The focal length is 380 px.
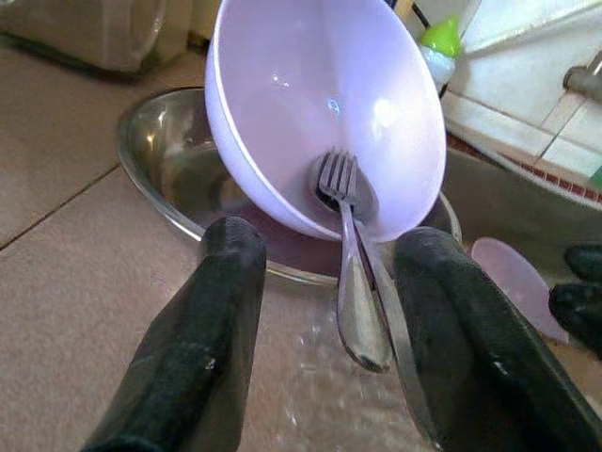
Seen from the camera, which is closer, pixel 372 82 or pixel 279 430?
pixel 279 430

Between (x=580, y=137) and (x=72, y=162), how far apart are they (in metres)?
0.61

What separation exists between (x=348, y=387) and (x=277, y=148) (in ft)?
0.42

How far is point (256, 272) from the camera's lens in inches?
3.32

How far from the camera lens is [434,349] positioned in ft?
0.24

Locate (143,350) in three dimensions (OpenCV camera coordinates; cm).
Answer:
(-2.7, 2.1, 6.3)

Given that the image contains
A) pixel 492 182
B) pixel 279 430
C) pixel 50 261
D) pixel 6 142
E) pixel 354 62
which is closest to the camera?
pixel 279 430

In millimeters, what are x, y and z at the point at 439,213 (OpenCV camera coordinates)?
(78, -8, 217)

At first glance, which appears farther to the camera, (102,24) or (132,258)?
(102,24)

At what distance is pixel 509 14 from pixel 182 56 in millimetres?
393

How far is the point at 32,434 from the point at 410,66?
0.24 metres

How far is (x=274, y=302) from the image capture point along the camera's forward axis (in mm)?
165

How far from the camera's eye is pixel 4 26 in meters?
0.25

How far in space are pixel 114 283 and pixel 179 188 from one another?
0.07m

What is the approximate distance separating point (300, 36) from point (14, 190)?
0.16 m

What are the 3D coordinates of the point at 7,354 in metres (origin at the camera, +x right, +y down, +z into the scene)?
(-0.090, 0.038, 0.115)

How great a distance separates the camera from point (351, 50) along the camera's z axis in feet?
0.75

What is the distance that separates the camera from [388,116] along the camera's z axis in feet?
0.77

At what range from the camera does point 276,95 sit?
0.21 m

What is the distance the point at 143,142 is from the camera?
0.18 meters

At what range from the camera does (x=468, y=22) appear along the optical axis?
0.47 metres

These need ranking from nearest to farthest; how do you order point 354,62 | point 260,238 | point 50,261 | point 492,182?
1. point 260,238
2. point 50,261
3. point 354,62
4. point 492,182

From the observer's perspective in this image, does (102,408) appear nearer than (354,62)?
Yes
